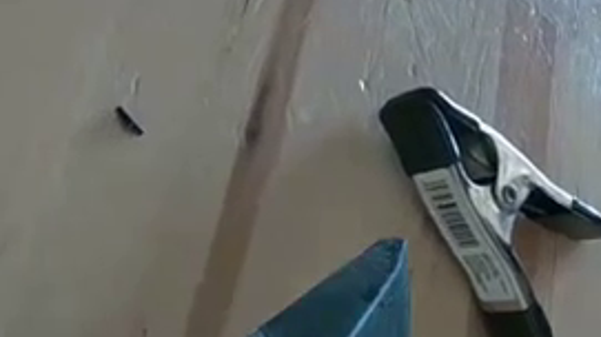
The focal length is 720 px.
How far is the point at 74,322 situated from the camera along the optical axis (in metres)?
0.163

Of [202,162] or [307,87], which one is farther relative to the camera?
[307,87]

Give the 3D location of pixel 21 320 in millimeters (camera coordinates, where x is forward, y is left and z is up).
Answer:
(158, 53, -30)

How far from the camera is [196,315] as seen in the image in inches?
6.94

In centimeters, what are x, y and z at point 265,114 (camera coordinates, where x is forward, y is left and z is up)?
(19.7, 0.8, 1.5)

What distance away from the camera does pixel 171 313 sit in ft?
0.569

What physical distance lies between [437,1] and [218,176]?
106mm

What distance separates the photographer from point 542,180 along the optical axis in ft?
0.729

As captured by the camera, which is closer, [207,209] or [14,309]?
[14,309]

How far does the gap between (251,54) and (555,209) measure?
114mm

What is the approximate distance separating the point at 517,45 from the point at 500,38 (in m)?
0.010

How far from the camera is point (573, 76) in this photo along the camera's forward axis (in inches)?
11.03

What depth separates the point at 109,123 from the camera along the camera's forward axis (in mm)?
175

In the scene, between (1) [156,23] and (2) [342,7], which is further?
(2) [342,7]

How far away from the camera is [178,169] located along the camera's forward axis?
0.596 feet

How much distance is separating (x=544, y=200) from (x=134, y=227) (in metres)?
0.129

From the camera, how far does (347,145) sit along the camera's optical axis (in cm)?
20.9
